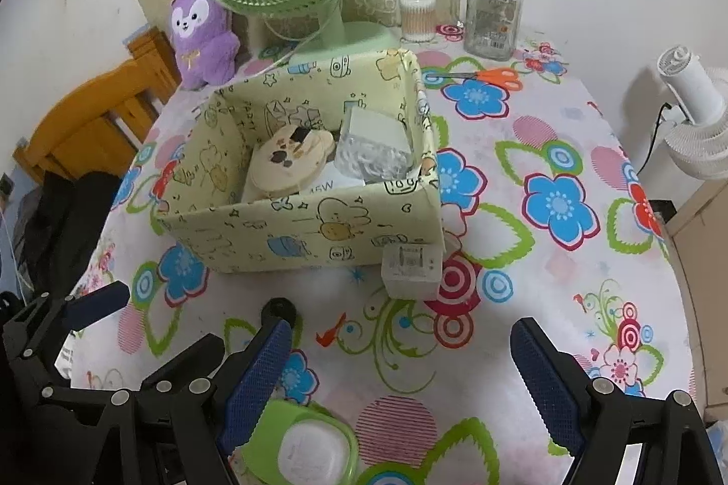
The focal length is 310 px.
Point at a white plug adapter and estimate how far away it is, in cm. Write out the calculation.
Position in the image: (410, 268)
Endpoints: (381, 271), (441, 272)
Size in the image = sqrt((441 - 381)**2 + (272 - 271)**2) = 60 px
Real size ~ 4.0 cm
Depth = focal length * real size / size in the image = 310 * 4.0 / 60 = 20.7 cm
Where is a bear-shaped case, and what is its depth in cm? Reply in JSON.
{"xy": [292, 160], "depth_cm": 25.9}
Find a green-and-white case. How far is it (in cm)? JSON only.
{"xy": [304, 452], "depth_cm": 16.3}
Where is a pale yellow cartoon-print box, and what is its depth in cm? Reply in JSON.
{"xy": [302, 241], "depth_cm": 20.1}
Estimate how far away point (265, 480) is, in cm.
16.6
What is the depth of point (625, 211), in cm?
26.2
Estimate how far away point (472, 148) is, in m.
0.308
